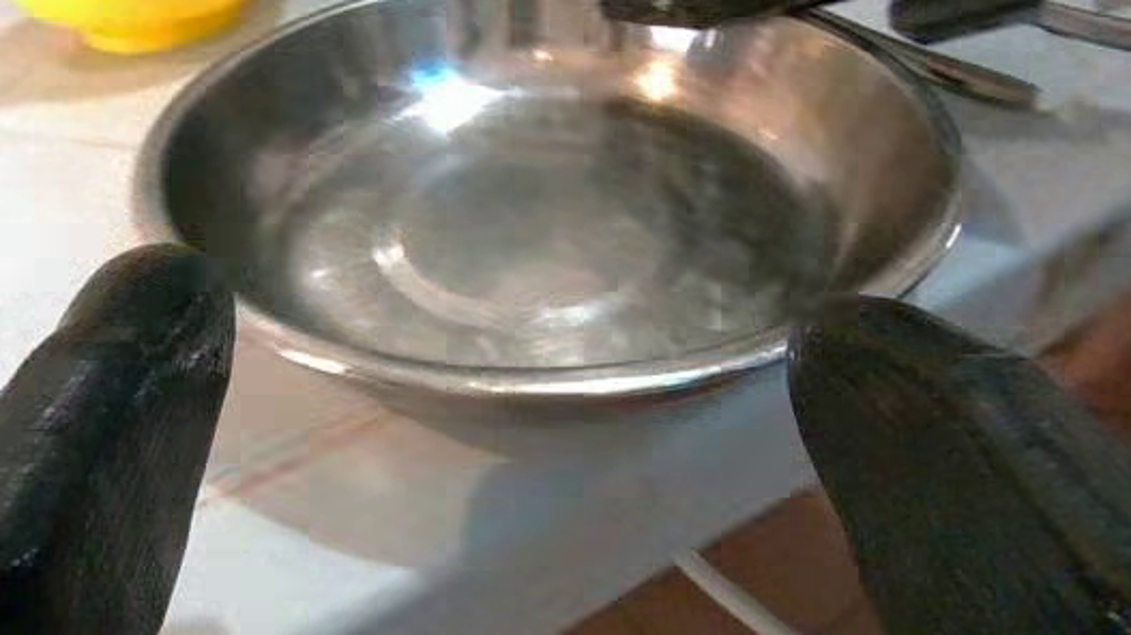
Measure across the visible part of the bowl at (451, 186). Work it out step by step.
Physical size ~ 14.7 cm
Opposite edges: (138, 186), (958, 186)
Size in the image = 958 - 138 = 820 px
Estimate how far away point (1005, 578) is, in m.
0.064
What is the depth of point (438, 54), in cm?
23.9
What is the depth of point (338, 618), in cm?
12.7
